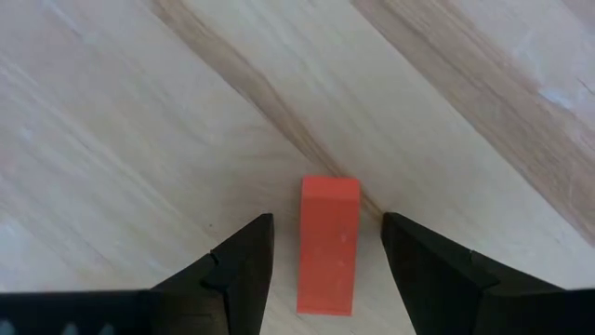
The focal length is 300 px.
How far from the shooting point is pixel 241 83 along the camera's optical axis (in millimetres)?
98

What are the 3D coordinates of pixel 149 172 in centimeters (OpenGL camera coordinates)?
(-5.2, -0.1, -10.2)

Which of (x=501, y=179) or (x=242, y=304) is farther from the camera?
(x=501, y=179)

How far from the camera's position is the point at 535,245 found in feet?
0.348

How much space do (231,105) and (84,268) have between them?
0.080m

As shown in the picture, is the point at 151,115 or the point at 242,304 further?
the point at 151,115

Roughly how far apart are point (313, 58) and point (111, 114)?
2.74 inches

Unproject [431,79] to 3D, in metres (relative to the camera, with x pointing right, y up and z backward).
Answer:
(0.043, 0.030, -0.097)

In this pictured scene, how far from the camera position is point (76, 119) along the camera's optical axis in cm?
10.0

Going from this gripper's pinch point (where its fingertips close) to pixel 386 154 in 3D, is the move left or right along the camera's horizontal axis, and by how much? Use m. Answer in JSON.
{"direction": "right", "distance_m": 0.019}

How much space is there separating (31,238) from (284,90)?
0.342 feet

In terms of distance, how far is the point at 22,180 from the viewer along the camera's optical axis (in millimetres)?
103

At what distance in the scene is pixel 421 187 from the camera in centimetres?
10.3

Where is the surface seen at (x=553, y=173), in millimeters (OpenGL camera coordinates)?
(87, -1, -102)

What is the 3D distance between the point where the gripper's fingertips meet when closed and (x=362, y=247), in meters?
0.015

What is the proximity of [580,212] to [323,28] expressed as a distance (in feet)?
0.357

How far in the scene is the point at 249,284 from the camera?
73 millimetres

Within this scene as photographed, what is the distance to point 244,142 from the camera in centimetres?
10.1

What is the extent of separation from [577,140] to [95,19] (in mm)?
163

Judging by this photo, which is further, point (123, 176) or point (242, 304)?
point (123, 176)

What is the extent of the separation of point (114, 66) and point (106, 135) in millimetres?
23

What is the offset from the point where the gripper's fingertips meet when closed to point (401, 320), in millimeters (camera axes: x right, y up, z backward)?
(28, -37, -2)

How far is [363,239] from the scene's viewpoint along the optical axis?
4.17 inches

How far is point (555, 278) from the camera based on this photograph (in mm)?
108

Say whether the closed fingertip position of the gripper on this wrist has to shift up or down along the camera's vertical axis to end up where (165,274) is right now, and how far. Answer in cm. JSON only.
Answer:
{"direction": "down", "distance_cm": 1.9}
